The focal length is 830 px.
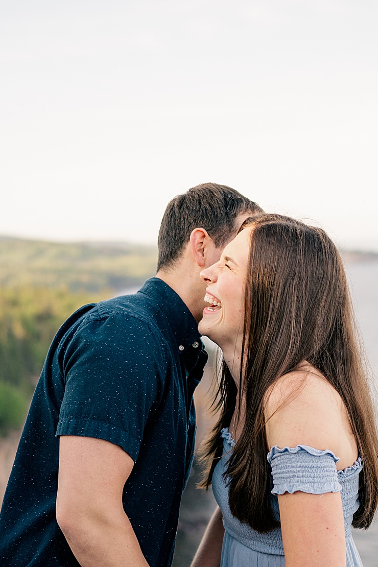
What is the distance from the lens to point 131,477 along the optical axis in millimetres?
2334

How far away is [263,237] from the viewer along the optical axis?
2.37 metres

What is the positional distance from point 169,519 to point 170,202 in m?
1.10

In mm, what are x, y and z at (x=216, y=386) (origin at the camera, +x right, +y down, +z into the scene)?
(94, 354, 2834)

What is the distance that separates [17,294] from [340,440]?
56031 millimetres

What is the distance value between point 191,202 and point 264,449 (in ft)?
3.12

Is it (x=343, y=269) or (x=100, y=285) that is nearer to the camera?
(x=343, y=269)

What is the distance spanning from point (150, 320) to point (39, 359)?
4356 centimetres

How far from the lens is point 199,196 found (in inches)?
112

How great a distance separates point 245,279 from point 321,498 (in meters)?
0.64

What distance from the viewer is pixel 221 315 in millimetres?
2399

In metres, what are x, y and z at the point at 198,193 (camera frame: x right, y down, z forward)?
(0.03, -0.30, 2.85)

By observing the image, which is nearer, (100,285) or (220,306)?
(220,306)

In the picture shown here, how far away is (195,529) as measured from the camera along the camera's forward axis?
38.3 meters

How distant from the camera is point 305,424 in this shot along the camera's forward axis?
2.17m

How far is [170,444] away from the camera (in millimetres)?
2383

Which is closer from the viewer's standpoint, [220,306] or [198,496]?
[220,306]

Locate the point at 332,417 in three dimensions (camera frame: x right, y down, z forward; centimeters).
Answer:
(39, 36, 222)

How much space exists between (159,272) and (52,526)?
929 mm

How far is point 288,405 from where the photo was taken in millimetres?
2211

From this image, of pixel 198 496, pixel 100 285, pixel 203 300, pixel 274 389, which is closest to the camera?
pixel 274 389

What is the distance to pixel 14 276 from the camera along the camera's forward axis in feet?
256

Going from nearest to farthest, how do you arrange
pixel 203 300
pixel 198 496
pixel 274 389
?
pixel 274 389 → pixel 203 300 → pixel 198 496
